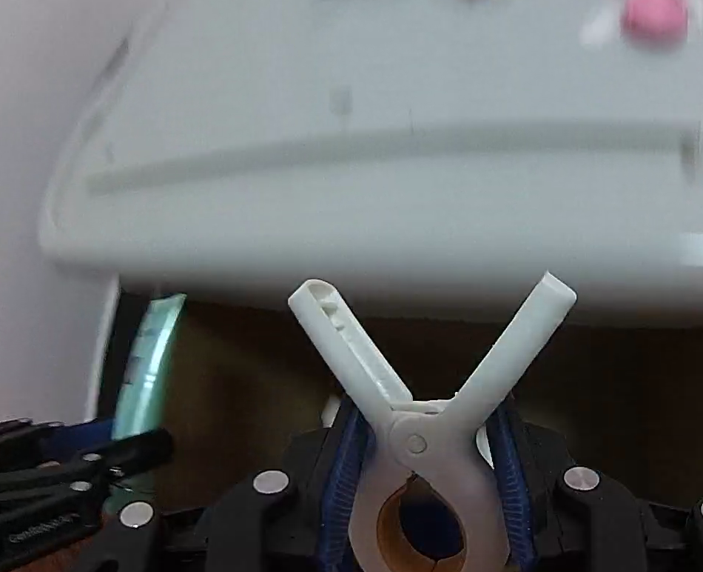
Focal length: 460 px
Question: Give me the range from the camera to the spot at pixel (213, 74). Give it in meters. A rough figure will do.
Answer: 0.31 m

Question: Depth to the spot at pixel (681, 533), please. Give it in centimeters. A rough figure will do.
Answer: 6 cm

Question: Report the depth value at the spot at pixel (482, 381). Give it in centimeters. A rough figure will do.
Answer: 9 cm

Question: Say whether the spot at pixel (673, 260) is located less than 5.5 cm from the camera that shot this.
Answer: nope

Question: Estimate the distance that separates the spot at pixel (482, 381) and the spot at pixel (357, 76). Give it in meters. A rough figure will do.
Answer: 0.20 m

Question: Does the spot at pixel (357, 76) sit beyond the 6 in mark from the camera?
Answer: yep

